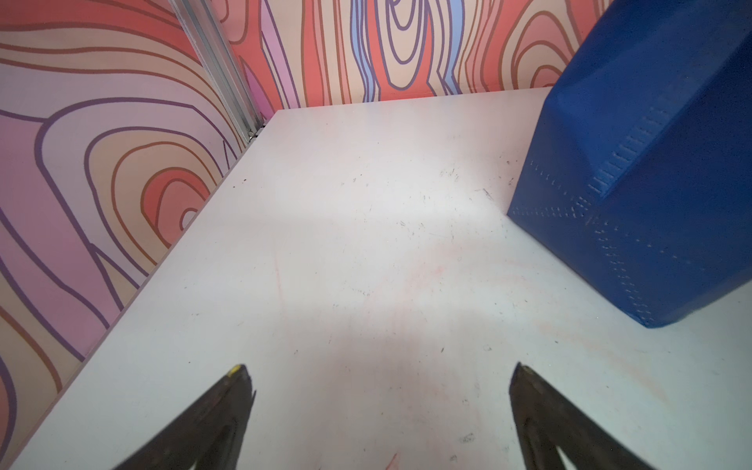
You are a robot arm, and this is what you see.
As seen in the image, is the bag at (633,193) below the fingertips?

No.

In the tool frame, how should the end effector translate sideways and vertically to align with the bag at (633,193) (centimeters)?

It's 13.1 centimeters to the right and 4.3 centimeters up in the gripper's frame.

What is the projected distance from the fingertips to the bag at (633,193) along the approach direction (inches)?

Roughly 2.6 inches ahead of the tips.

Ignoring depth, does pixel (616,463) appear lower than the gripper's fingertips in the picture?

Yes.

